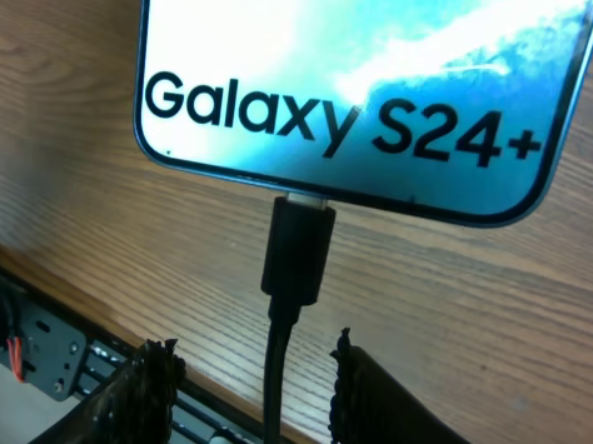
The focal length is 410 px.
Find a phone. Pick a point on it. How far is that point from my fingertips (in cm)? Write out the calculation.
Where the fingertips would meet: pixel (259, 366), depth ≈ 9.5 cm
Phone: pixel (377, 100), depth ≈ 6.7 cm
Forward = object depth - fingertip depth = 6.7 - 9.5 = -2.8 cm
Right of the fingertips ≈ 2.0 cm
Down from the fingertips ≈ -5.4 cm
Distance = √(forward² + right² + down²) = √((-2.8)² + 2.0² + (-5.4)²) = 6.4 cm
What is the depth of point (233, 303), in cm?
33.3
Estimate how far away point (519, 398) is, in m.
0.28
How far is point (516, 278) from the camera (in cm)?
27.7
